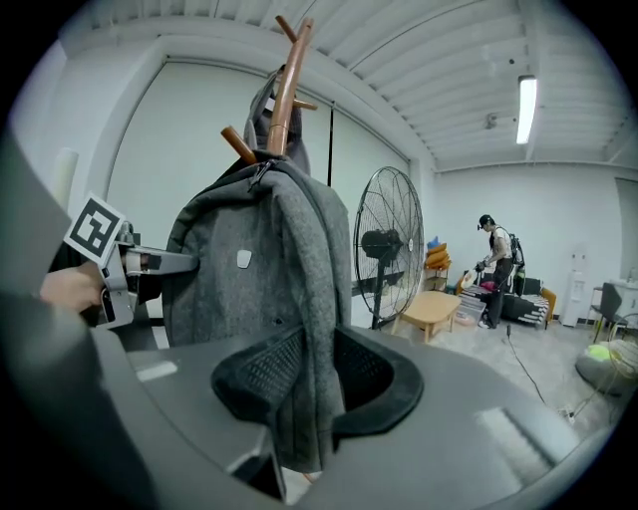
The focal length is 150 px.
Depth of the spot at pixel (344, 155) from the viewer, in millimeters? 1423 millimeters
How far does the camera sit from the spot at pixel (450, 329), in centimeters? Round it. 151 centimeters
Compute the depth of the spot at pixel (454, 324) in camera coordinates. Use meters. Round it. 1.49 meters
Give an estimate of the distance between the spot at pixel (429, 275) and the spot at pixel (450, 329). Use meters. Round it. 1.33 meters
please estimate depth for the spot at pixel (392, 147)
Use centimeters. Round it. 191 centimeters
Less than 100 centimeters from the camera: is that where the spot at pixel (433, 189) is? No
